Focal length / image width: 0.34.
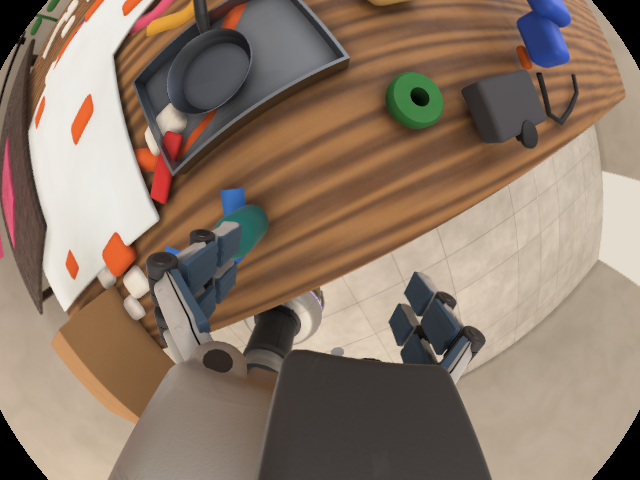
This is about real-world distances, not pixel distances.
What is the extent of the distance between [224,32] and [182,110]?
0.135m

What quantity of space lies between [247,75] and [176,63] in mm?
138

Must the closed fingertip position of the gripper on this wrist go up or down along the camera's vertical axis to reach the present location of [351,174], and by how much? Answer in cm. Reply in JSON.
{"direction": "up", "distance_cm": 11.9}

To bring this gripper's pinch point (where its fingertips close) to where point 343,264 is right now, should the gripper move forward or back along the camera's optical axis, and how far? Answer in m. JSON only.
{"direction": "forward", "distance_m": 0.195}

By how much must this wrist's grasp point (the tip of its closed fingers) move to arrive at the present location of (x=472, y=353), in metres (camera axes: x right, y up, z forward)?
(0.071, -0.027, -0.071)

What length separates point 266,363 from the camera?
56.7 centimetres

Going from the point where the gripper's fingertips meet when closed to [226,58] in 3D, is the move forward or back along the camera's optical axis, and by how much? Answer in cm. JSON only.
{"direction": "forward", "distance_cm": 8.0}

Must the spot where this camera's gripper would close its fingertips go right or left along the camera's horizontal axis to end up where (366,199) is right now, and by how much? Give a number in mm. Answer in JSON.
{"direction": "right", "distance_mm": 65}

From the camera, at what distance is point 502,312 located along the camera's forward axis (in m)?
1.293

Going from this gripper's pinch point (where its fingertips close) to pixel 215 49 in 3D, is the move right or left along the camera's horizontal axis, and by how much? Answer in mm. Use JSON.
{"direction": "left", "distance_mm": 164}

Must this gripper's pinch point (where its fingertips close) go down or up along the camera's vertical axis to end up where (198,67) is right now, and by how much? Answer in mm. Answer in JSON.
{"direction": "up", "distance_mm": 298}

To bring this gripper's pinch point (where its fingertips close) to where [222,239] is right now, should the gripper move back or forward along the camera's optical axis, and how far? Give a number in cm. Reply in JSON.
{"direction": "back", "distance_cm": 3.7}

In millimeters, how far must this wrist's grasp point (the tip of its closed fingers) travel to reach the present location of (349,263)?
201

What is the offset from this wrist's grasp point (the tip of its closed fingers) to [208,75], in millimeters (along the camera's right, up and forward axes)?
(-172, 278, 89)

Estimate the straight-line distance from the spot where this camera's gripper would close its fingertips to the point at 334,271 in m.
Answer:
0.204

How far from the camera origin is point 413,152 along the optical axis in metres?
0.280

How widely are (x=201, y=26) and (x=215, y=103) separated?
0.461 feet

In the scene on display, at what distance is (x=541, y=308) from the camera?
1.295 metres

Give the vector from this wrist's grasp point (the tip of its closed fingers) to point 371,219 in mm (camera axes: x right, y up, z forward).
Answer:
(75, 57, 169)

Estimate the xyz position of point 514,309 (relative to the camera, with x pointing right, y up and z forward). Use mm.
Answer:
(1678, -600, 1286)
